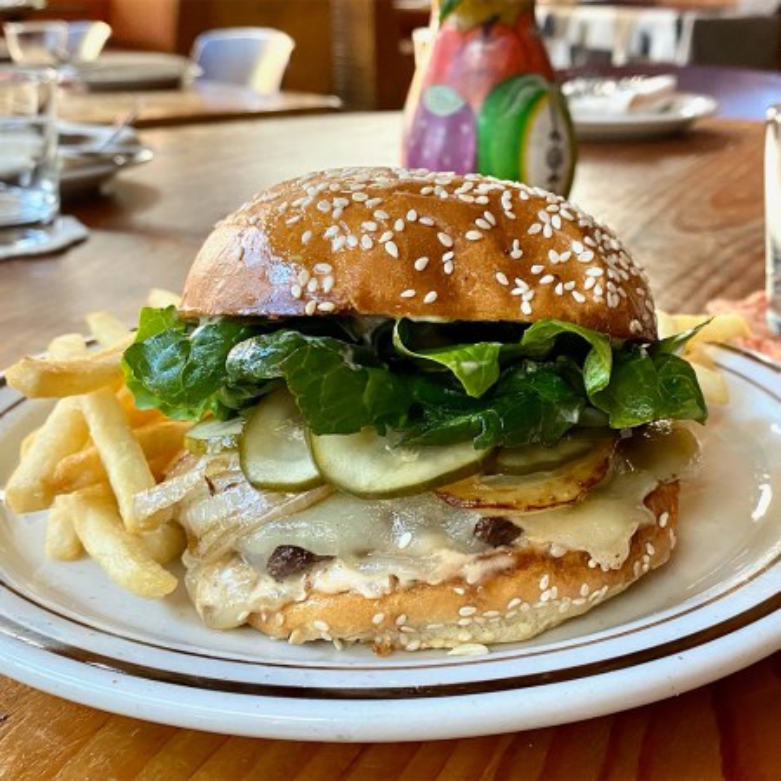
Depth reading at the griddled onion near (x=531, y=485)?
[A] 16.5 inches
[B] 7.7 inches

A

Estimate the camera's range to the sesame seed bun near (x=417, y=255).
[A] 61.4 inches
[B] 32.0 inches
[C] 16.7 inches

C

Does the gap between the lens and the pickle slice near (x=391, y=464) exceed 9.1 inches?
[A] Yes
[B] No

A

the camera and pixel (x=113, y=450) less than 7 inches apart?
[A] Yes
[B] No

B

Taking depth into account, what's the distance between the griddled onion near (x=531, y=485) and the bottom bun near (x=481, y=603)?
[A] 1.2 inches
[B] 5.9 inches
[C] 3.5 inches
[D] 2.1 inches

A

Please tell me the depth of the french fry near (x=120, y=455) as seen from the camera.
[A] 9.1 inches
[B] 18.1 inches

B

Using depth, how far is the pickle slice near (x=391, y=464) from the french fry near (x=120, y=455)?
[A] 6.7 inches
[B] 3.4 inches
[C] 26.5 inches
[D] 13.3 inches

B

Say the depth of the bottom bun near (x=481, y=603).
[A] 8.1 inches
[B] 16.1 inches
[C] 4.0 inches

B

